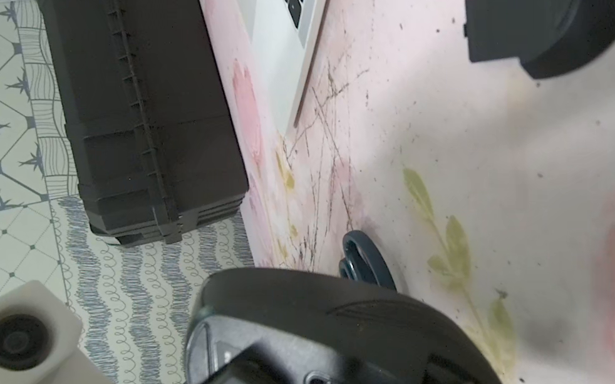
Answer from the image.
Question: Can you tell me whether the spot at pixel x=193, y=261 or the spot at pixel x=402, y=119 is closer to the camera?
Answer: I'd say the spot at pixel x=402, y=119.

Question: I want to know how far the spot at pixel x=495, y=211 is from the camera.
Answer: The spot at pixel x=495, y=211 sits about 13 cm away.

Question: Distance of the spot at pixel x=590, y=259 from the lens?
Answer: Roughly 10 cm.

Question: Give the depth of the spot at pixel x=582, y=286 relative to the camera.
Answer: 11 cm from the camera.

